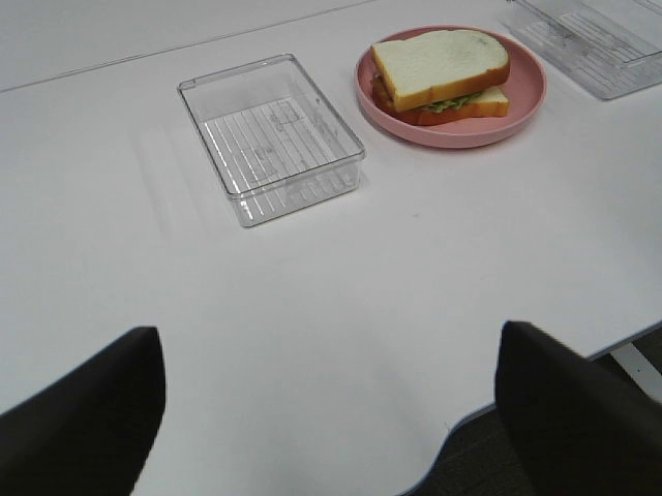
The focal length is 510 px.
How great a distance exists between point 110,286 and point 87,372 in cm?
37.1

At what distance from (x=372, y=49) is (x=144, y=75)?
0.29 meters

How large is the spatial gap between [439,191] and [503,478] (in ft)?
2.47

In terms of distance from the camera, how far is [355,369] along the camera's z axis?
380mm

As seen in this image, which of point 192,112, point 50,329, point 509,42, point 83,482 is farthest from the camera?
point 509,42

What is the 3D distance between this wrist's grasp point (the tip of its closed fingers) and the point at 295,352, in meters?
0.28

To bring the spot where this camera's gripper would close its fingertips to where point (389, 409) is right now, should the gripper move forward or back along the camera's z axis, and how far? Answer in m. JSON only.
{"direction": "forward", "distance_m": 0.239}

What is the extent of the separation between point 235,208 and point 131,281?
0.11 meters

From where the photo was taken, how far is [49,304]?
42.5cm

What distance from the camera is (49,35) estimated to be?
0.71 meters

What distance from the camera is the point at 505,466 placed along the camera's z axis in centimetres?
100.7

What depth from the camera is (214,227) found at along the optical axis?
1.561 feet

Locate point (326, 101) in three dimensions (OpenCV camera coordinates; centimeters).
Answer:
(-0.3, -12.5, 51.3)

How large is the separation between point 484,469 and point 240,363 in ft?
2.66

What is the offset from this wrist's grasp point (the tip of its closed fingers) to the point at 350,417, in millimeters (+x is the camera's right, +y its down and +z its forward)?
(15, 102, 236)

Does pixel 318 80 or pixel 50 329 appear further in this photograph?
pixel 318 80

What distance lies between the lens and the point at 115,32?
71.3 centimetres

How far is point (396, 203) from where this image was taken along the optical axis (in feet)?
1.61

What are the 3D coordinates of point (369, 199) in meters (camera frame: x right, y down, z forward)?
(0.039, -0.025, 0.493)

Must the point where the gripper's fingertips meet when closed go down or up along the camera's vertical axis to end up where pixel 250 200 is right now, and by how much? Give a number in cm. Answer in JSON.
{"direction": "up", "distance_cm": 5.4}

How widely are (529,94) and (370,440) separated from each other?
411 millimetres

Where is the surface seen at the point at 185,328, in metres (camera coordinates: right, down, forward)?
(-0.114, 0.081, 0.407)

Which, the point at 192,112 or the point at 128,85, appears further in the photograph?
the point at 128,85

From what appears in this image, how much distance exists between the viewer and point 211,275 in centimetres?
44.0

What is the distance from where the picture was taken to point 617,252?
44.4 cm

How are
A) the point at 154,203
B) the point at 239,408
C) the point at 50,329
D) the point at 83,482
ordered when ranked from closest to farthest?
1. the point at 83,482
2. the point at 239,408
3. the point at 50,329
4. the point at 154,203

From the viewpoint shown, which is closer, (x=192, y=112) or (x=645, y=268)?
(x=645, y=268)
